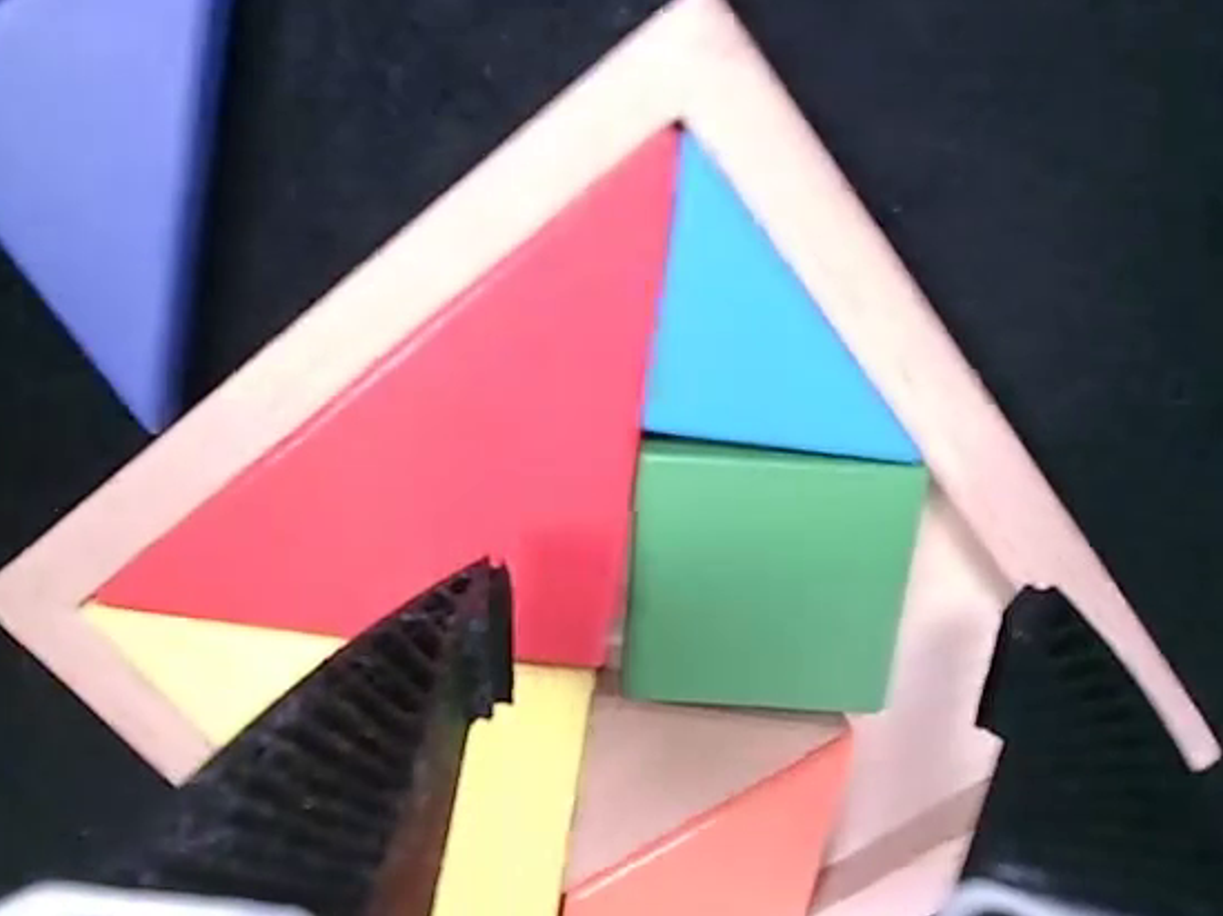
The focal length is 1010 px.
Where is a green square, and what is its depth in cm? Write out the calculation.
Location: (772, 559)
Edges: (631, 567), (904, 592)
Size in the image = √((904 − 631)² + (592 − 567)²) = 274 px
Actual size ≈ 3.6 cm
Distance = focal length × actual size / size in the image = 1010 × 3.6 / 274 = 13.3 cm
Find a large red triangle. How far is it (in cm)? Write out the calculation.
Location: (485, 441)
Edges: (381, 360), (606, 636)
Size in the image = √((606 − 381)² + (636 − 360)²) = 356 px
Actual size ≈ 4.8 cm
Distance = focal length × actual size / size in the image = 1010 × 4.8 / 356 = 13.6 cm
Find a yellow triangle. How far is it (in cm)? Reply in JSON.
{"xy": [219, 670], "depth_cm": 14.2}
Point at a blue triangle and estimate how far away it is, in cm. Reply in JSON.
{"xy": [61, 107], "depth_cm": 11.4}
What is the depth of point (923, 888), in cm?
14.9
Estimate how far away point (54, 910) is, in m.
0.076
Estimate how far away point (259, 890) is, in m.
0.081
